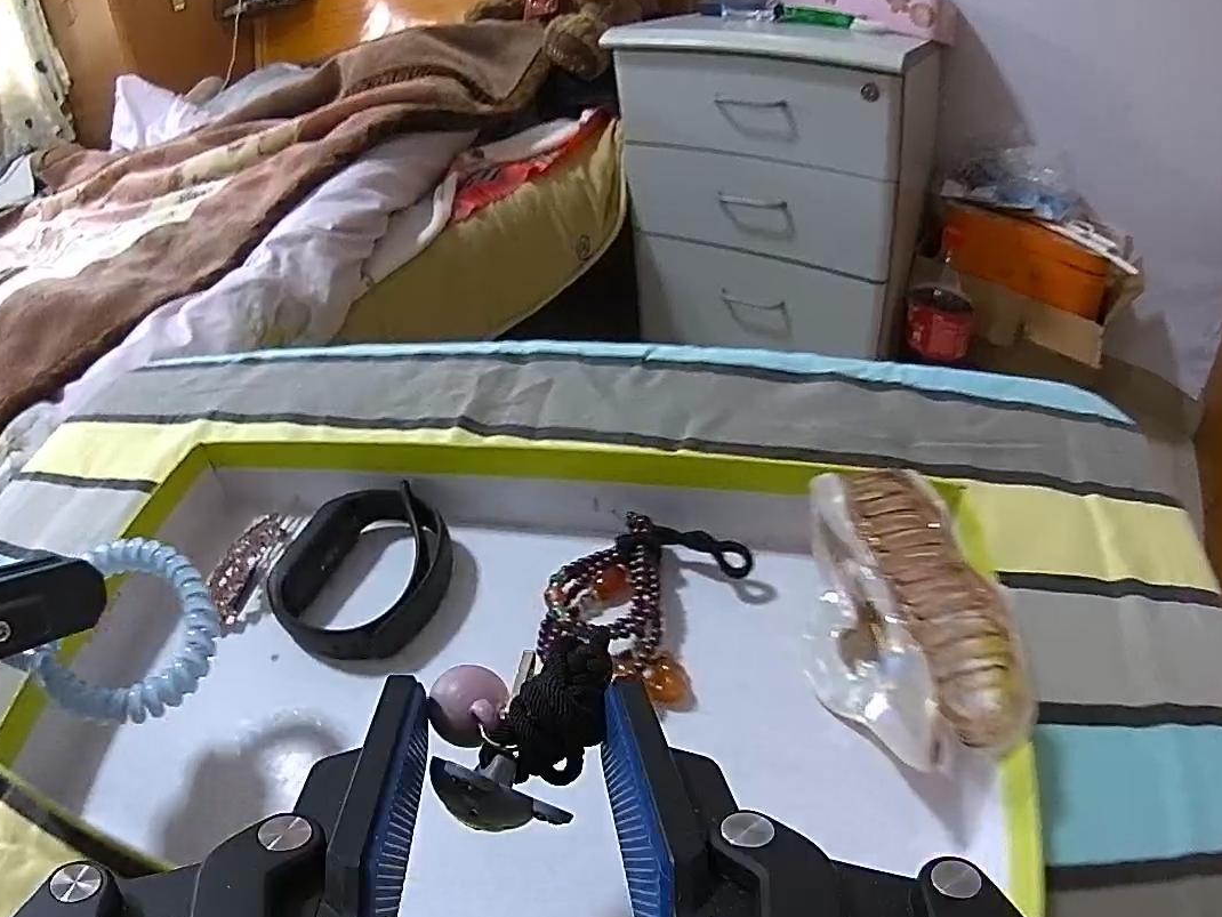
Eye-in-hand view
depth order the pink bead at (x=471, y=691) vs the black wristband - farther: black wristband
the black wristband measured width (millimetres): 62
